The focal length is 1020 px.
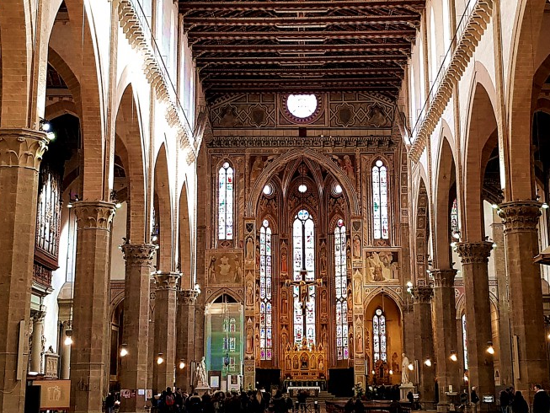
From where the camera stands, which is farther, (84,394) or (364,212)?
(364,212)

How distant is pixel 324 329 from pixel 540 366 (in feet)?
104

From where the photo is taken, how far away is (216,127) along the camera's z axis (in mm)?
50914

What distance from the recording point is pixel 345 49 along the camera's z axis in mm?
44549

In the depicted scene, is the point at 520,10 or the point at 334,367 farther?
the point at 334,367

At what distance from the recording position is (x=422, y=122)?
4053 centimetres

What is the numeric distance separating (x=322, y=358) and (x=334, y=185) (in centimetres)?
933

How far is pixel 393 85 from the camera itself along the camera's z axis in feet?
164

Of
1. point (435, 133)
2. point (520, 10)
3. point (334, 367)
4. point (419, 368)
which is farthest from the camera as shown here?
point (334, 367)

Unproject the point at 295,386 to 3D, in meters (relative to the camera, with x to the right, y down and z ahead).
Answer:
(1.00, 8.69, 50.23)

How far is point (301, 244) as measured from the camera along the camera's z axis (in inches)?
2245

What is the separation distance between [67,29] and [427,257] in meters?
24.2

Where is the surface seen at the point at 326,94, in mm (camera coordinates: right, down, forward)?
(2614, -5673, 51409)

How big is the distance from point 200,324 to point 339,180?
9.84 metres

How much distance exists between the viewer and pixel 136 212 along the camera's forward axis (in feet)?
101

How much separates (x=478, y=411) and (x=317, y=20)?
1807 centimetres

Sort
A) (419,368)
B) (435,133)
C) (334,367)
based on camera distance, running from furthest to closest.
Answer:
(334,367) > (419,368) > (435,133)

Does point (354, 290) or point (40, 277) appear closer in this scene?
point (40, 277)

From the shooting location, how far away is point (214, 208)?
166ft

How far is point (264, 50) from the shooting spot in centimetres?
4446

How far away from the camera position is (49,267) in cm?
4260

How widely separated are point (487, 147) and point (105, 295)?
49.2 ft

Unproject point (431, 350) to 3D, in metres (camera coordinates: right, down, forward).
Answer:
(6.83, 6.23, 44.76)
